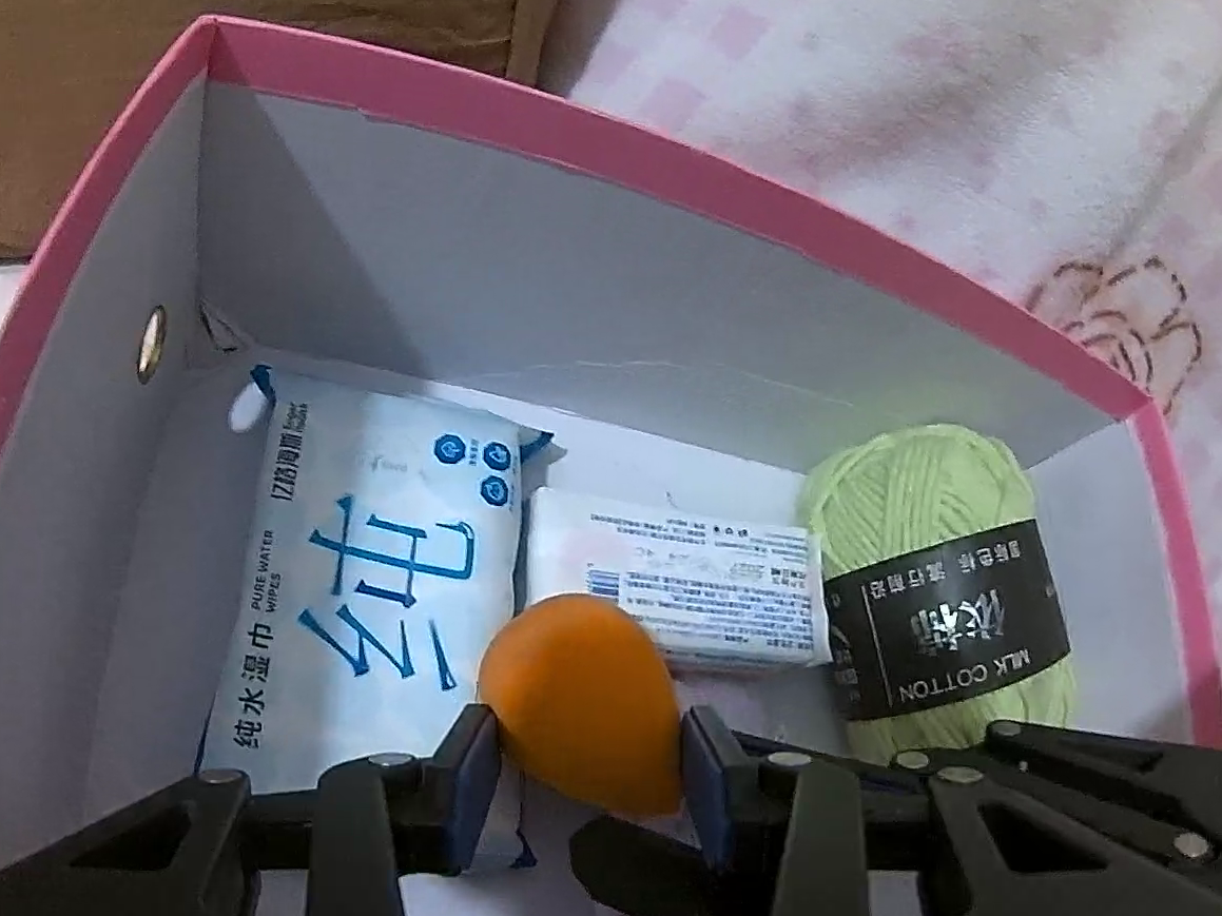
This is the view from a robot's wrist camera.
Camera-wise, the pink box or the small white packet at (721,592), which is closer? the pink box
As seen in the photo, which lies farther from the camera: the green yarn ball or the orange egg-shaped sponge? the green yarn ball
Estimate how far the pink box at (400,221) lies from the orange egg-shaped sponge at (575,683) in the physical scene. I need it in cm. A rough figure will do. Don't use digits. eleven centimetres
